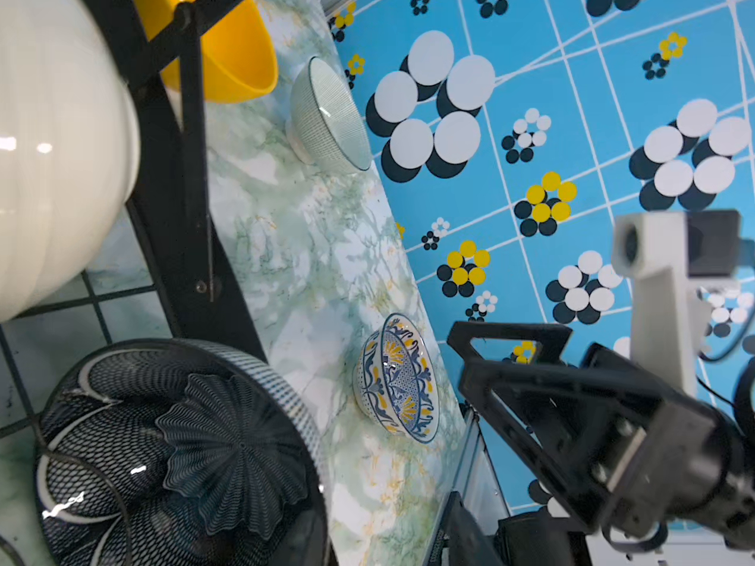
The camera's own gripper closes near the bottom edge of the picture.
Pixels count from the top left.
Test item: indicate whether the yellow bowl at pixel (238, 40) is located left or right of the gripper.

left

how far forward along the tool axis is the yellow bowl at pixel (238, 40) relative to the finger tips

317 millimetres

